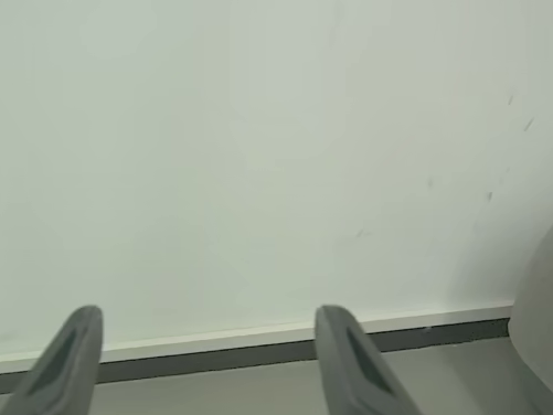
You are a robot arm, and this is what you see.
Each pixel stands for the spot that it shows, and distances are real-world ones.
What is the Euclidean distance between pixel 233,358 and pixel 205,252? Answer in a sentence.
From pixel 233,358 to pixel 205,252 it is 19.8 cm.
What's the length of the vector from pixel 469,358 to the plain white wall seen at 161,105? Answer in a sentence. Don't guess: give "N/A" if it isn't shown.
From pixel 469,358 to the plain white wall seen at 161,105 it is 60.6 cm.
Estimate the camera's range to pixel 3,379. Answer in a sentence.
Pixel 3,379 has a depth from the camera of 70.9 cm.
